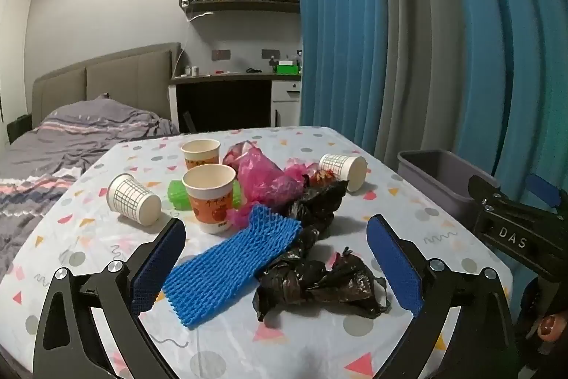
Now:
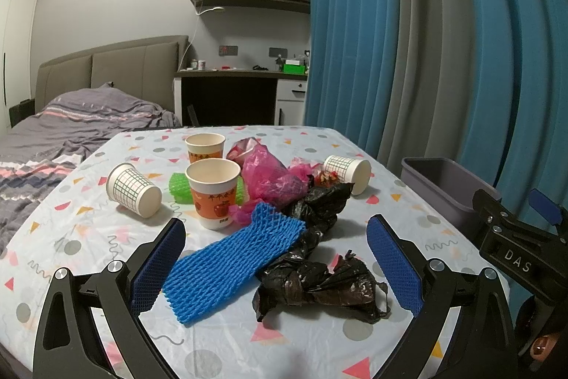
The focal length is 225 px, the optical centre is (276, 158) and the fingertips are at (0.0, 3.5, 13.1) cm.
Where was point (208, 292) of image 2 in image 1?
[210, 295]
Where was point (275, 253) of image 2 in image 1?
[273, 254]
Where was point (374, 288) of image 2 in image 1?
[372, 284]
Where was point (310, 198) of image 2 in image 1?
[306, 197]
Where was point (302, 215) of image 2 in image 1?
[298, 215]
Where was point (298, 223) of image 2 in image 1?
[294, 223]
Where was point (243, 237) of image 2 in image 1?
[241, 239]
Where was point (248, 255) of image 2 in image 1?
[247, 256]
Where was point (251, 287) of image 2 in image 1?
[251, 288]
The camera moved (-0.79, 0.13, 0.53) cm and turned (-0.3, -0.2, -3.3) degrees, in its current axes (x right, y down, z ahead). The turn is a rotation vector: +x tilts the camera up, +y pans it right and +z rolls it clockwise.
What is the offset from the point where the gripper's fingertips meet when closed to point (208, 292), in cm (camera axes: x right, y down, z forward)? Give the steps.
Same point in image 1: (210, 295)
Lens distortion: too large to triangulate
Depth by eye ~ 19.4 cm
Right of the camera ~ -6.9 cm
Down from the camera ~ 13.8 cm
Offset = (right, down, depth) - fingertips = (-6.9, 13.8, 19.4) - (0.0, 3.5, 13.1) = (-6.9, 10.3, 6.3) cm
Between the fingers? no
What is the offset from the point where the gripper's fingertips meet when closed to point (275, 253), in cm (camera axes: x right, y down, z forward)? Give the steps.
Same point in image 1: (273, 254)
Lens distortion: small
Corrected for the turn = (273, 254) rotated by (0.3, 0.2, 3.3) degrees = (268, 252)
Parallax in x = 268 - 275 = -7 px, too small to triangulate
Depth by eye ~ 24.2 cm
Right of the camera ~ -0.1 cm
Down from the camera ~ 11.0 cm
Offset = (right, down, depth) - fingertips = (-0.1, 11.0, 24.2) - (0.0, 3.5, 13.1) = (-0.1, 7.5, 11.1) cm
Between the fingers? no
